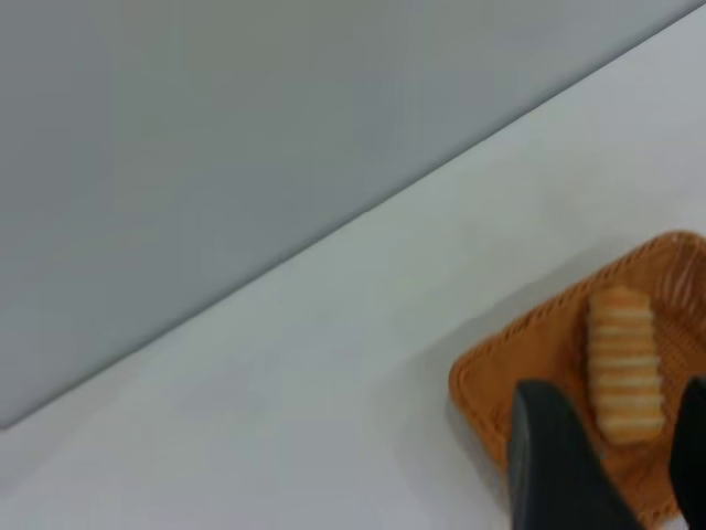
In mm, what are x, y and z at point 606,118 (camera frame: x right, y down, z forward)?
(314, -198, 872)

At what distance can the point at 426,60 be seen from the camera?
2.434ft

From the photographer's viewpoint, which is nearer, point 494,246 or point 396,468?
point 396,468

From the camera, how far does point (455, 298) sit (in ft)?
2.536

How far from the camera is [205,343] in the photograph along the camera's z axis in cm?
79.9

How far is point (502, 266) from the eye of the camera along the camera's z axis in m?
0.785

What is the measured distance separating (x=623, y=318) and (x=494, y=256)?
0.194m

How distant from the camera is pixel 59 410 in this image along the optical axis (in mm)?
786

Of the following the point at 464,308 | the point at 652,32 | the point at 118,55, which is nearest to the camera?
the point at 118,55

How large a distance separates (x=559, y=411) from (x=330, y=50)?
602mm

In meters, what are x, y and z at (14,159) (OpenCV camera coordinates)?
(-0.284, -0.094, 0.562)

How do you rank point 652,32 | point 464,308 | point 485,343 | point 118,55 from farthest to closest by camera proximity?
point 652,32 > point 464,308 > point 485,343 > point 118,55

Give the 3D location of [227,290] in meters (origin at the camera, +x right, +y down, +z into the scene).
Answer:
(-0.164, 0.022, 0.834)

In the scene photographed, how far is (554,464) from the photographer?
93 millimetres

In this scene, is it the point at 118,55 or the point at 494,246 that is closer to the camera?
the point at 118,55

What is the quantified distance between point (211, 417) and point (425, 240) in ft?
1.062

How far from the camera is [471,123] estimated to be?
2.843 feet

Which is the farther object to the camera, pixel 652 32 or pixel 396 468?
pixel 652 32

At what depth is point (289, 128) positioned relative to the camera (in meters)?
0.702

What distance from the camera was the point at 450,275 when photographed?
791mm

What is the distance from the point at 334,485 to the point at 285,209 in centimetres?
31.2

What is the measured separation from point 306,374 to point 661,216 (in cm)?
44.5

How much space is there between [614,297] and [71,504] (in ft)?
1.954
